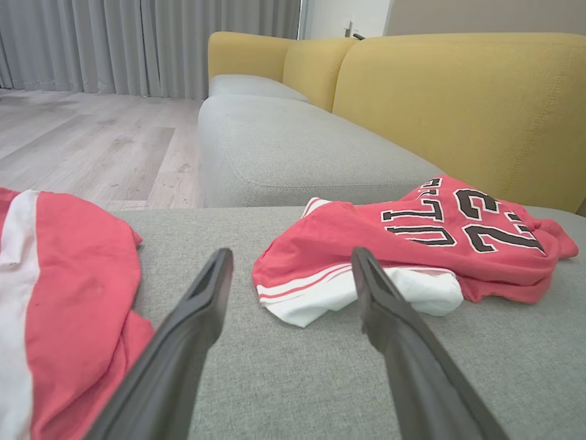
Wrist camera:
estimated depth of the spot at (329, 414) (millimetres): 156
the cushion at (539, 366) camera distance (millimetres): 195
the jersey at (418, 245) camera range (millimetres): 239
